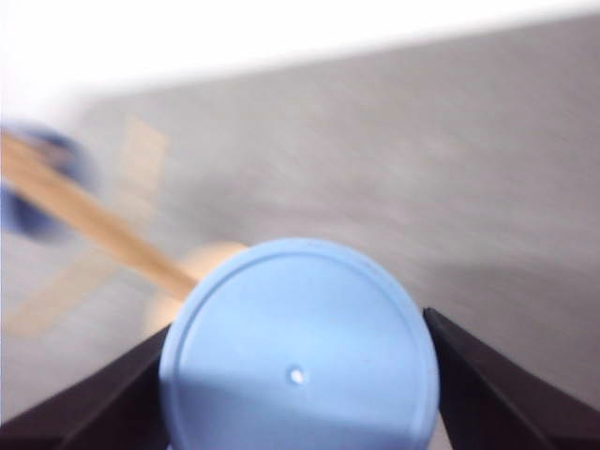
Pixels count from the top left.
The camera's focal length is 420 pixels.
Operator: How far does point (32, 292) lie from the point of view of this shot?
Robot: 62.0 centimetres
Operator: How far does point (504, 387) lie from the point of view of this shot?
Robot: 8.3 centimetres
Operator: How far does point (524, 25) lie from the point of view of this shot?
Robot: 48.8 centimetres
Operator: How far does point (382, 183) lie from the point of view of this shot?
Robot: 44.4 centimetres
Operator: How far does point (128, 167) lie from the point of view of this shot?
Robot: 71.4 centimetres
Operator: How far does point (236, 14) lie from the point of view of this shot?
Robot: 64.9 centimetres
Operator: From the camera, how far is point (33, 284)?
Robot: 63.2 centimetres
